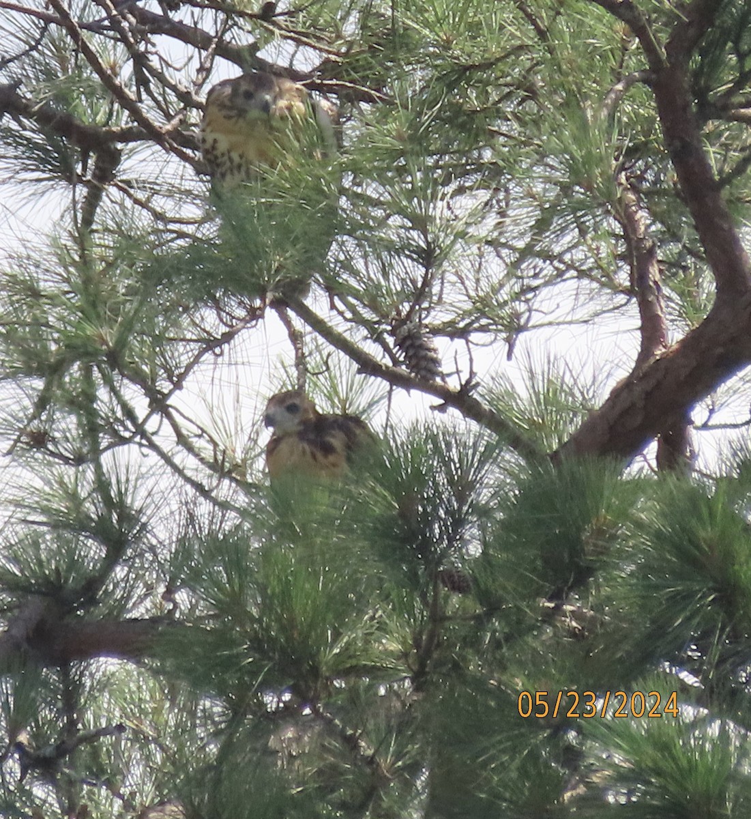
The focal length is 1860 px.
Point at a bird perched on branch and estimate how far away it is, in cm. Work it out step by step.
Location: (272, 179)
Edges: (258, 71), (282, 302)
Size in the image = √((282 - 258)² + (302 - 71)²) = 232 px
Actual size ≈ 39.7 cm
Depth = focal length · actual size / size in the image = 1860 · 39.7 / 232 = 318.3 cm
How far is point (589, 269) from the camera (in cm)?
357.3
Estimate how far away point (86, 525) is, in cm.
301.7
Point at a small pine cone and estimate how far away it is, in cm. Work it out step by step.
Location: (417, 349)
Edges: (398, 319), (435, 380)
Size in the image = √((435 - 398)² + (380 - 319)²) = 71 px
Actual size ≈ 11.8 cm
Depth = focal length · actual size / size in the image = 1860 · 11.8 / 71 = 309.1 cm
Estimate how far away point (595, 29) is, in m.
3.18
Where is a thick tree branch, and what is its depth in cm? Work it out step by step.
Location: (651, 317)
Edges: (623, 175), (677, 467)
Size in the image = √((677 - 623)² + (467 - 175)²) = 297 px
Actual size ≈ 51.8 cm
Depth = focal length · actual size / size in the image = 1860 · 51.8 / 297 = 324.4 cm
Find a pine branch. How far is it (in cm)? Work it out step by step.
Location: (419, 384)
Edges: (287, 300), (542, 453)
Size in the image = √((542 - 287)² + (453 - 300)²) = 297 px
Actual size ≈ 49.9 cm
Depth = focal length · actual size / size in the image = 1860 · 49.9 / 297 = 312.5 cm
